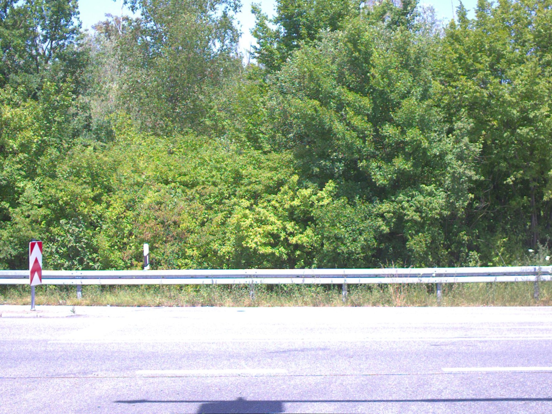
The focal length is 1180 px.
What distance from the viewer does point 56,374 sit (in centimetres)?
1118

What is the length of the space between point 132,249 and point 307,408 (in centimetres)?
2047

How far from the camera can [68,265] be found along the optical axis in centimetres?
2837

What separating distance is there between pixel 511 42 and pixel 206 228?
833 cm

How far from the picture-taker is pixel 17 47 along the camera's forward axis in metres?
39.0

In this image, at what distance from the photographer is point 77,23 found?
33288mm

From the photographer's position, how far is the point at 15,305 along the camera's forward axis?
16.6 metres

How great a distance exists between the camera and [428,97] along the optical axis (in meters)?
27.0

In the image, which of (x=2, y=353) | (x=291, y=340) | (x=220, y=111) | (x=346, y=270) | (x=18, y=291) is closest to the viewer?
(x=2, y=353)

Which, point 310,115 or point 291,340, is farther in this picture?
point 310,115

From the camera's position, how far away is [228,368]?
1162 cm

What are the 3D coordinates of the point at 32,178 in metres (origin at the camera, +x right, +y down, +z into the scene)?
(-6.21, -0.72, 30.12)

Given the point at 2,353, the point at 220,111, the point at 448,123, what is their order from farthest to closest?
the point at 220,111 → the point at 448,123 → the point at 2,353

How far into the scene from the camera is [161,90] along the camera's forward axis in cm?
3835

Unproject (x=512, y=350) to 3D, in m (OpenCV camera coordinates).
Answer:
(2.73, 1.64, 13.67)

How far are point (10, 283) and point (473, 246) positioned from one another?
14618 mm

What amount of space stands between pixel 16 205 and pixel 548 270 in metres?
12.7

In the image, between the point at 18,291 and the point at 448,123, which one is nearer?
the point at 18,291

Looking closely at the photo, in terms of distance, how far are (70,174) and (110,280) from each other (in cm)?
432

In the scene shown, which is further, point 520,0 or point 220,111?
point 220,111

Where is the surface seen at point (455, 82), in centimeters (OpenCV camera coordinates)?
(430, -296, 2828)

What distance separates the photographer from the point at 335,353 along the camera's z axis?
43.3 feet

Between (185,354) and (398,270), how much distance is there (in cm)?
1203
